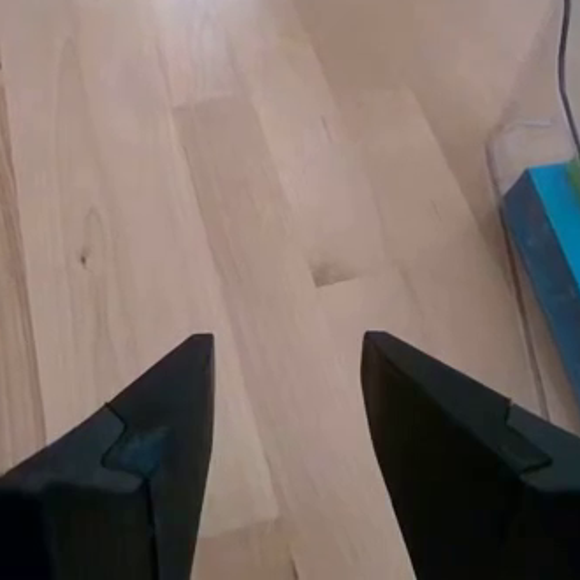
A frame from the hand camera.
Find: distance between gripper tips and the blue block at column 577, row 283. Report lengths in mm. Just the number. -> 199
